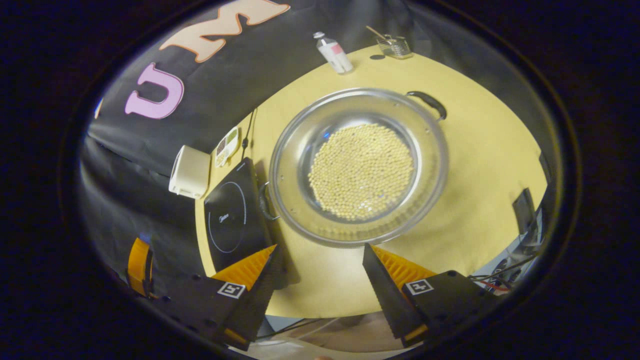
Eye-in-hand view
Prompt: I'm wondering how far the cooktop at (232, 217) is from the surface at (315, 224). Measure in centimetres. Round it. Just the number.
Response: 22

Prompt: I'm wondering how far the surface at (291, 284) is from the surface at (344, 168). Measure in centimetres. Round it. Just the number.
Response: 29

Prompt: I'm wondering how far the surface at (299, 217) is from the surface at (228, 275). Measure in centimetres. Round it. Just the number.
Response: 17

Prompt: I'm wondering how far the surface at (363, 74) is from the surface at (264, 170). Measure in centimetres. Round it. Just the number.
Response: 42

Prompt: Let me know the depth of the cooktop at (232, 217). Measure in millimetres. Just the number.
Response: 339

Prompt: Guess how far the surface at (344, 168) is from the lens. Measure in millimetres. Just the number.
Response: 289

